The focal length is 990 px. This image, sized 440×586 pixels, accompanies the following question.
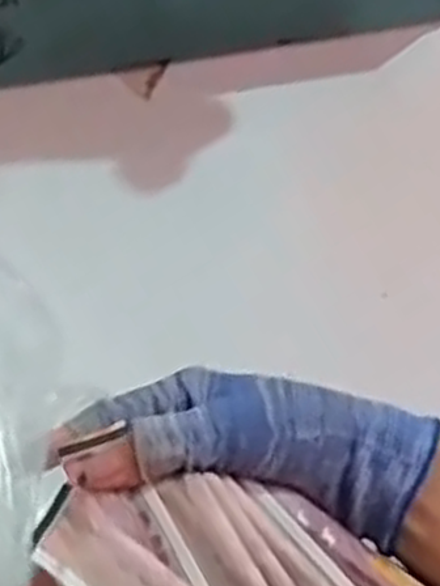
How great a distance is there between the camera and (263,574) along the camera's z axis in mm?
345

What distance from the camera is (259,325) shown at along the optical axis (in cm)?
55.0

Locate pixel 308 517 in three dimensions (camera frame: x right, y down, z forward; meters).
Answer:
(0.033, 0.085, 0.373)

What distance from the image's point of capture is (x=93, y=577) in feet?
1.103

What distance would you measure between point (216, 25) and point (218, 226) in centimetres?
13.5

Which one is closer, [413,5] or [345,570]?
[345,570]

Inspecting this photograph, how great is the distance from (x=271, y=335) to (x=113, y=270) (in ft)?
0.312

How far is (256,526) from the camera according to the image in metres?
0.358

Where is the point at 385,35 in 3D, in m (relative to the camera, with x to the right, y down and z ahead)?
(0.104, -0.162, 0.630)

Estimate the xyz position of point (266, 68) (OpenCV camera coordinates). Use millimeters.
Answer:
(29, -141, 626)

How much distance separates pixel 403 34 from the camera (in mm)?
631

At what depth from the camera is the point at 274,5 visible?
2.009ft

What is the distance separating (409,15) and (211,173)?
0.165 meters

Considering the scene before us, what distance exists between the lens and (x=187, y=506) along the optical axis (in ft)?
1.175

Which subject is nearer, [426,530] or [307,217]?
[426,530]

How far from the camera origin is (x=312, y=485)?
1.251 feet

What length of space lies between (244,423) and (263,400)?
13mm

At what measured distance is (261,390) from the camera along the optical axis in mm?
382

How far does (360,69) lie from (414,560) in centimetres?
35.2

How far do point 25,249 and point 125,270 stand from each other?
5.6 centimetres
